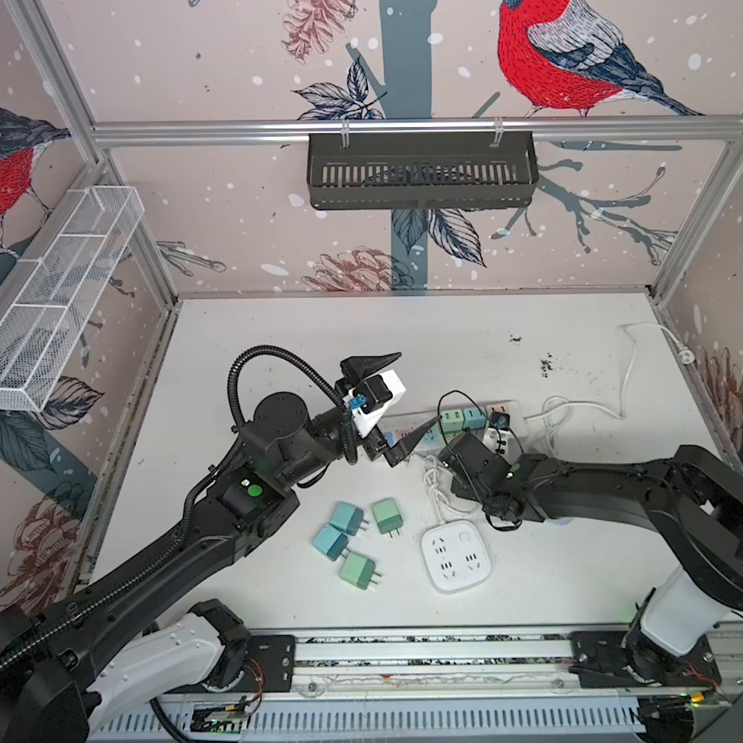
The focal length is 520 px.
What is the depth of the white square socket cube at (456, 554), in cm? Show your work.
Physical size ≈ 10.7 cm
Endpoints: (424, 563), (488, 546)
Apparent size = sqrt((488 - 424)^2 + (563 - 546)^2) = 66 px
Depth = focal length * physical size / apparent size = 520 * 10.7 / 66 = 84.3 cm
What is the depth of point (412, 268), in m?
1.234
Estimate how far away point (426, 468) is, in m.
0.931
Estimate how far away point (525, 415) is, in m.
1.005
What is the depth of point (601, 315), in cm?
120.1
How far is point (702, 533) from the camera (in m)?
0.462
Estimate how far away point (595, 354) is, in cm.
111.2
